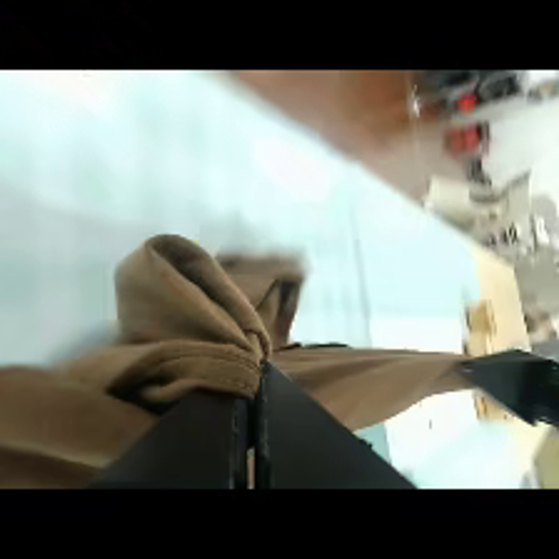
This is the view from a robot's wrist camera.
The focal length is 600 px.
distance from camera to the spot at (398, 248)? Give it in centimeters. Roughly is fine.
121 centimeters
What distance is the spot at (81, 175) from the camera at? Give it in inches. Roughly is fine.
19 inches
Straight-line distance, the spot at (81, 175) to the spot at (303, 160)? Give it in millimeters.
446 millimeters
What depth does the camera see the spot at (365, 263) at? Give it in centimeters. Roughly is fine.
102 centimeters
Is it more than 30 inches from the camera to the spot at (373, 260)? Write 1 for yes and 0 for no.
1
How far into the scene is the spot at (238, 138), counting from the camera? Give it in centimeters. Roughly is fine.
70 centimeters
